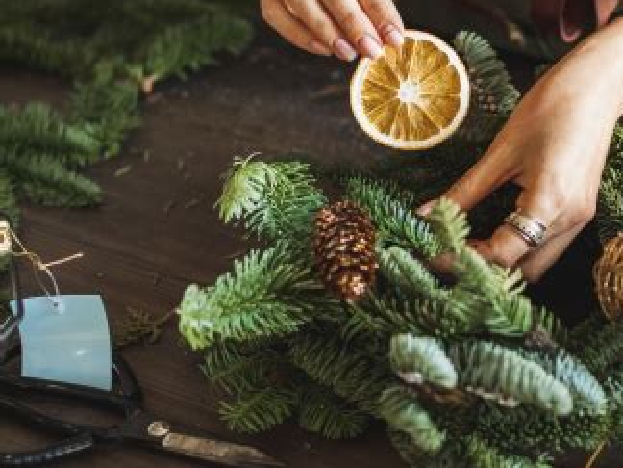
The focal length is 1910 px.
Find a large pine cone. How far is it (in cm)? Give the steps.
Position in the image: (345, 249)
Opposite edges: (341, 201), (350, 301)
Size in pixels = √((350 − 341)² + (301 − 201)²) = 100 px
Real size ≈ 5.5 cm
Distance from the camera = focal length × real size / size in pixels = 1910 × 5.5 / 100 = 105.0 cm
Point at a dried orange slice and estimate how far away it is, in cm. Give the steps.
Position in the image: (412, 93)
Opposite edges: (356, 120), (464, 66)
Size in pixels = √((464 − 356)² + (120 − 66)²) = 121 px
Real size ≈ 7.1 cm
Distance from the camera = focal length × real size / size in pixels = 1910 × 7.1 / 121 = 112.1 cm
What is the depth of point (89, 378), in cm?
109.1
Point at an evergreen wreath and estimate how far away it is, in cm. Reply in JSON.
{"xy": [498, 339], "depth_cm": 101.6}
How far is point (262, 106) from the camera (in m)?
1.342
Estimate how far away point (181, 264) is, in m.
1.196
